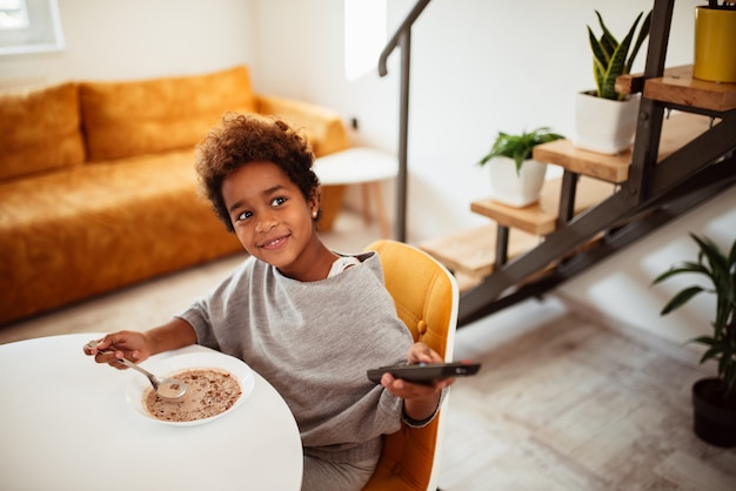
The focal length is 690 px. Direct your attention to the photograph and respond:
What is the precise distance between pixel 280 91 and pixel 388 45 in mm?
1948

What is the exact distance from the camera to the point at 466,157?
3018mm

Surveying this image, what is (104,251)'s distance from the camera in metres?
2.90

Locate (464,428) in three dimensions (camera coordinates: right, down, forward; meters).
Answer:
(0.30, 0.57, 2.14)

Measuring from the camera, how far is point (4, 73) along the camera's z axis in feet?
10.9

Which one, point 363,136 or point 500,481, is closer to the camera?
point 500,481

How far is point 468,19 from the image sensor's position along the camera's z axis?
9.15 ft

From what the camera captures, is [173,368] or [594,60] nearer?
[173,368]

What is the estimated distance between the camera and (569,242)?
1.96m

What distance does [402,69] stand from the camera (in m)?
2.29

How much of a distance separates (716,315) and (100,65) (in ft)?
10.2

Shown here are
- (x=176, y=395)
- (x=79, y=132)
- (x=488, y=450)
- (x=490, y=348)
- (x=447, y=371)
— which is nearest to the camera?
(x=447, y=371)

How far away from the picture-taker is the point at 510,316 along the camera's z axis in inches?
110

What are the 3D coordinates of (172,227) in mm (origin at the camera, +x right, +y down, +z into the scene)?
(-874, -81, 3084)

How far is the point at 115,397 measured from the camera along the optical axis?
115 cm

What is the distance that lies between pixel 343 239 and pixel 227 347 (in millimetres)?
2188

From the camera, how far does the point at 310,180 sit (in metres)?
1.33

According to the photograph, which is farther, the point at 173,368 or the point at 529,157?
the point at 529,157

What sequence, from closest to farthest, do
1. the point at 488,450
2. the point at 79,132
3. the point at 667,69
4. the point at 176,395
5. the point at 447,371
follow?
the point at 447,371
the point at 176,395
the point at 667,69
the point at 488,450
the point at 79,132

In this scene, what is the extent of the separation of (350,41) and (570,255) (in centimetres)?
160

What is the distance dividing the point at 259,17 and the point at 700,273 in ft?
9.60

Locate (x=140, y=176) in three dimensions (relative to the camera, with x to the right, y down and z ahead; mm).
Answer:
(-1069, -323, 3248)

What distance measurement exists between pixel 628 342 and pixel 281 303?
5.77ft
